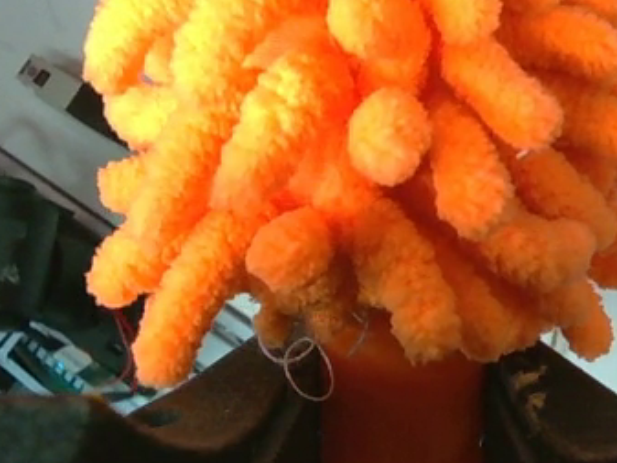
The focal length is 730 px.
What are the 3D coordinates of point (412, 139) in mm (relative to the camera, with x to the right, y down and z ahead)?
(12, -10, 81)

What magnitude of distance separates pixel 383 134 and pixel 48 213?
0.415 meters

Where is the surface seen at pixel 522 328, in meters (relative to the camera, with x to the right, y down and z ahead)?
(0.029, 0.013, 0.096)

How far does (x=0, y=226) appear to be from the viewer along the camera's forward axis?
441mm

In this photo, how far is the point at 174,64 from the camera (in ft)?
0.280

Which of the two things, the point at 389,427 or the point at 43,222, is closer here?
the point at 389,427

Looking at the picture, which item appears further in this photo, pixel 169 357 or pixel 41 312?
pixel 41 312

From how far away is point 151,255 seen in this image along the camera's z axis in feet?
0.297

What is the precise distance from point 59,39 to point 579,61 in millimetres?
620

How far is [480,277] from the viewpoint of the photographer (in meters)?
0.094

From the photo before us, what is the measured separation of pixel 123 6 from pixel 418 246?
0.150ft

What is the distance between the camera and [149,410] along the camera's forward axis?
0.082m

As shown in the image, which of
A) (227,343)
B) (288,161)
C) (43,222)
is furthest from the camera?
(227,343)

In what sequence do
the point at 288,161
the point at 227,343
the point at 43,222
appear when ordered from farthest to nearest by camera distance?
the point at 227,343, the point at 43,222, the point at 288,161

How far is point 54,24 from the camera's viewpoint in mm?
648

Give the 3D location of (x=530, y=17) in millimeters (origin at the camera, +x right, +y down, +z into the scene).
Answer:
(28, -27, 89)

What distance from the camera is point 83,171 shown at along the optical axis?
600mm

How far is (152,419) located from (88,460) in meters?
0.039

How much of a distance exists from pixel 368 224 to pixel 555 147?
0.099 ft

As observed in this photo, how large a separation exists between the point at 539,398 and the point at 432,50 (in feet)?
0.142

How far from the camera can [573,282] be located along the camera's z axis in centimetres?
9.3

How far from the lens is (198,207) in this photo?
9.0cm

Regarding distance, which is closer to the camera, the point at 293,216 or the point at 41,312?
the point at 293,216
